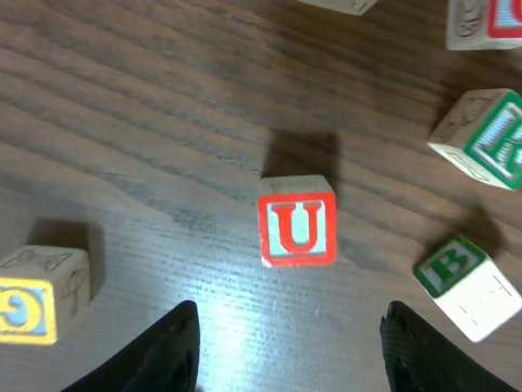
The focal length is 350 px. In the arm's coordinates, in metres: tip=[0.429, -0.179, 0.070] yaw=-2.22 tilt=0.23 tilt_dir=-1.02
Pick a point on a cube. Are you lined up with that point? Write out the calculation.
Cube: pixel (297, 201)
Going straight down, the gripper lands at: (277, 254)
Error right in the picture ≈ 0.007 m
Error up in the picture ≈ 0.022 m
Picture right, in the arm's axes = (cos(yaw), sin(yaw)) = (cos(-2.22), sin(-2.22)) = (-0.605, -0.797)
Picture up, in the arm's axes = (-sin(yaw), cos(yaw)) = (0.797, -0.605)
Move = error right · picture right + error up · picture up = 0.007 · (-0.605, -0.797) + 0.022 · (0.797, -0.605) = (0.013, -0.019) m
New position = tip + move = (0.429, -0.179) + (0.013, -0.019) = (0.442, -0.198) m
Length of the move = √(0.013² + (-0.019)²) = 0.023 m
Lined up (within 0.02 m)? 0.023 ≥ 0.02, so no
